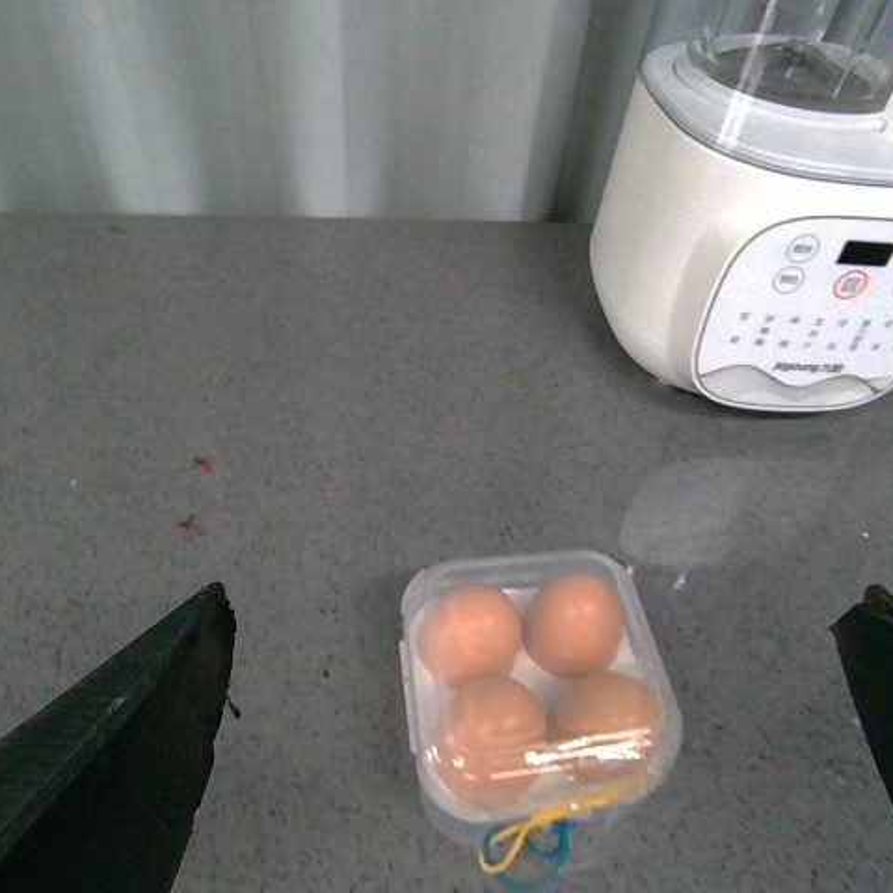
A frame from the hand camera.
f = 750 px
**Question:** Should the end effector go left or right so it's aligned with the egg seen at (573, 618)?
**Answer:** right

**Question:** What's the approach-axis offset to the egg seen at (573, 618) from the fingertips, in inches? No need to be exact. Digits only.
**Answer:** 6

